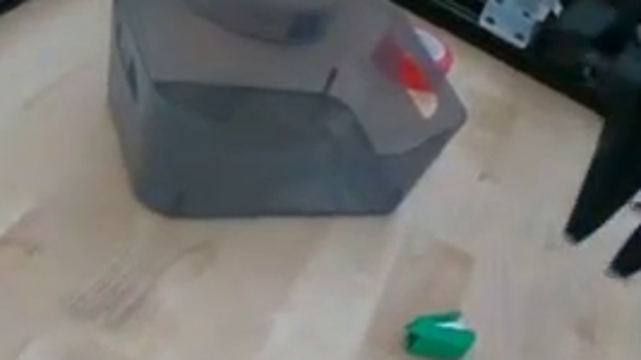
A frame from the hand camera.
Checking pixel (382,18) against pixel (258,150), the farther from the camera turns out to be pixel (382,18).
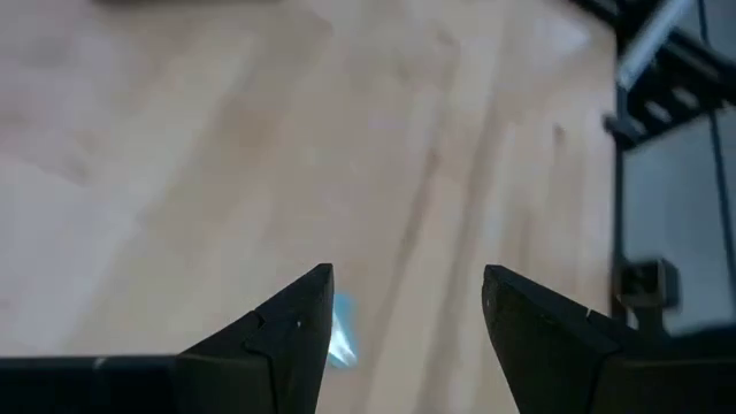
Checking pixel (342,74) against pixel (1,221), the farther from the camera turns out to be pixel (342,74).
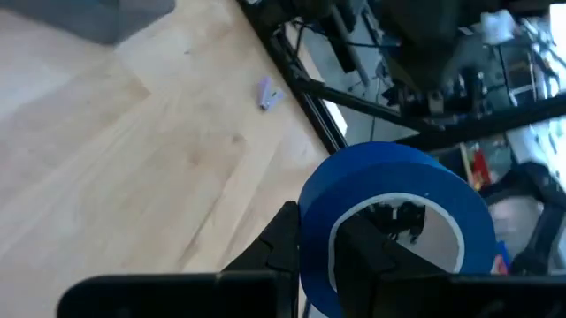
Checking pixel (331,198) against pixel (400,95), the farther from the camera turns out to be pixel (400,95).
